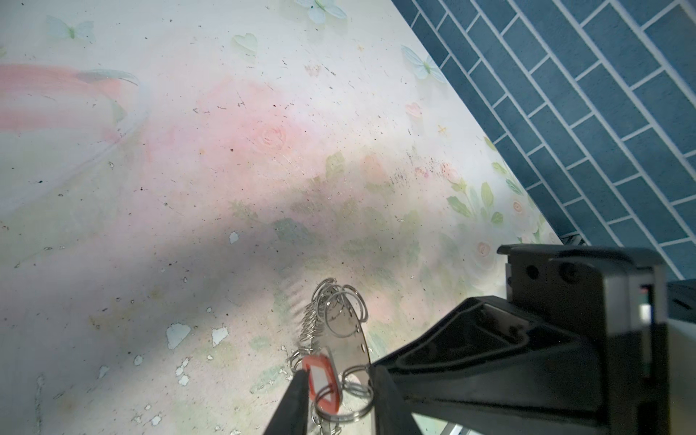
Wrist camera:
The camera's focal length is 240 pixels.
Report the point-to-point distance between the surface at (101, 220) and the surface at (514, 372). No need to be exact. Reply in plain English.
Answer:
Roughly 321mm in a straight line.
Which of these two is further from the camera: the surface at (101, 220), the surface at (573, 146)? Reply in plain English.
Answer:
It's the surface at (573, 146).
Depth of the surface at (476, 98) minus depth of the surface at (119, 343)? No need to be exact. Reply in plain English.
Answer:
338mm, approximately.
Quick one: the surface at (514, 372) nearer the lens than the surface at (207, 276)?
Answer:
Yes.
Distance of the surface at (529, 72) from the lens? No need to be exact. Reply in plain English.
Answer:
Roughly 459mm from the viewpoint.
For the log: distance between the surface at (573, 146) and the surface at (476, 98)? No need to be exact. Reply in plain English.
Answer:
Roughly 204mm.
